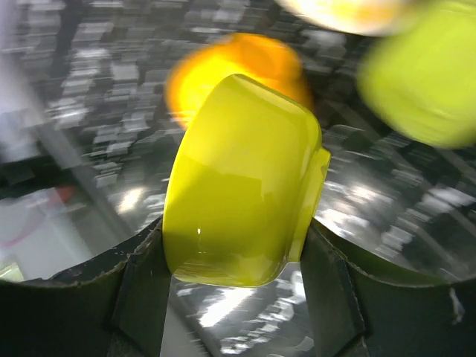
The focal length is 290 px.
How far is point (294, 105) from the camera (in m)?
0.13
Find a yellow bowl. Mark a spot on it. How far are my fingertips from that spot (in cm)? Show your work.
Where the fingertips would meet: at (237, 219), depth ≈ 14.9 cm
Yellow bowl: at (251, 163), depth ≈ 11.0 cm
Forward = object depth - fingertip depth = 11.0 - 14.9 = -3.9 cm
Right of the fingertips ≈ 0.6 cm
Down from the fingertips ≈ -2.6 cm
Total distance = √(forward² + right² + down²) = √((-3.9)² + 0.6² + (-2.6)²) = 4.7 cm
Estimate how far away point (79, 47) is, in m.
0.46
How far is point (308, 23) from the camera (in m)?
0.29
